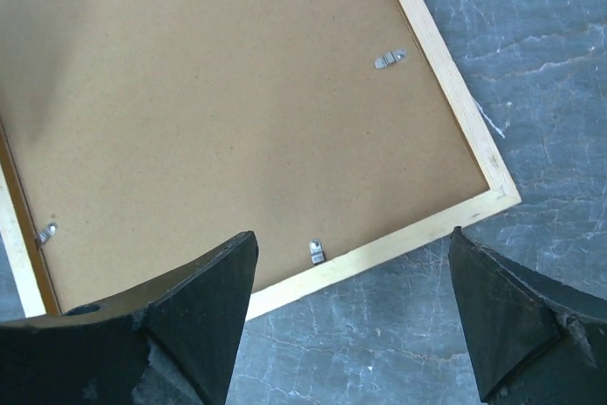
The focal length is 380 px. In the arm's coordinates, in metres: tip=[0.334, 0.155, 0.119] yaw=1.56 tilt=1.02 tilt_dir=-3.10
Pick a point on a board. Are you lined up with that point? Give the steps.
Board: at (207, 119)
Spot straight below the gripper: (365, 241)
Error right in the picture ≈ -0.113 m
Error up in the picture ≈ 0.087 m
Picture right, in the arm's axes = (cos(yaw), sin(yaw)) = (cos(1.56), sin(1.56)) = (0.011, 1.000)
Picture up, in the arm's axes = (-sin(yaw), cos(yaw)) = (-1.000, 0.011)
Move = error right × picture right + error up × picture up = -0.113 × (0.011, 1.000) + 0.087 × (-1.000, 0.011) = (-0.088, -0.112) m
Goal = tip + move = (0.334, 0.155) + (-0.088, -0.112) = (0.246, 0.043) m
Distance to move = √((-0.088)² + (-0.112)²) = 0.142 m
Lined up (within 0.02 m)? 0.142 ≥ 0.02, so no
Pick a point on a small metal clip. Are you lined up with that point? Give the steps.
Small metal clip: at (394, 56)
Spot straight below the gripper: (365, 241)
Error right in the picture ≈ 0.022 m
Error up in the picture ≈ 0.130 m
Picture right, in the arm's axes = (cos(yaw), sin(yaw)) = (cos(1.56), sin(1.56)) = (0.011, 1.000)
Picture up, in the arm's axes = (-sin(yaw), cos(yaw)) = (-1.000, 0.011)
Move = error right × picture right + error up × picture up = 0.022 × (0.011, 1.000) + 0.130 × (-1.000, 0.011) = (-0.130, 0.023) m
Goal = tip + move = (0.334, 0.155) + (-0.130, 0.023) = (0.204, 0.178) m
Distance to move = √((-0.130)² + 0.023²) = 0.132 m
Lined up (within 0.02 m)? 0.132 ≥ 0.02, so no
